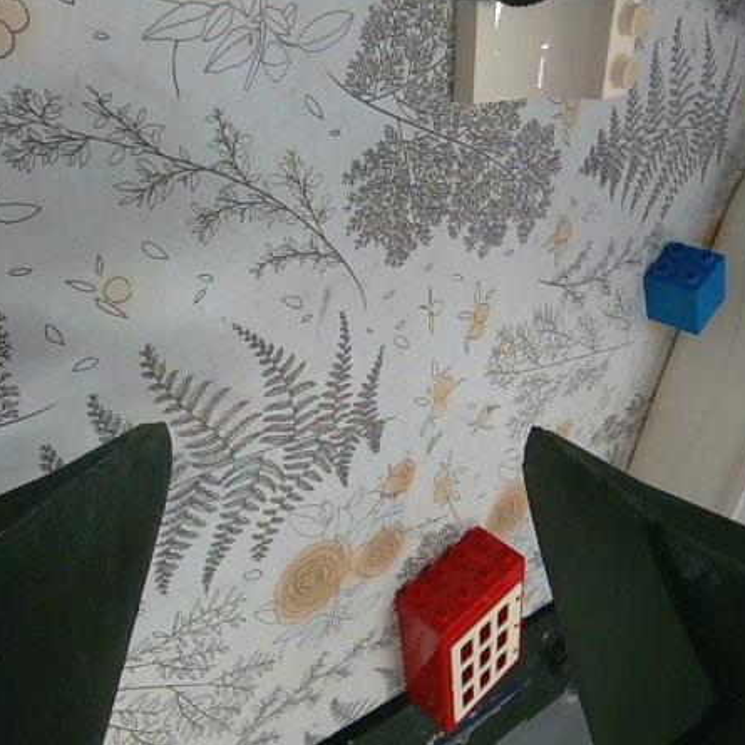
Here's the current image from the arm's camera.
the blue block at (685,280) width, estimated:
0.048 meters.
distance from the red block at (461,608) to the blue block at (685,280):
0.216 meters.
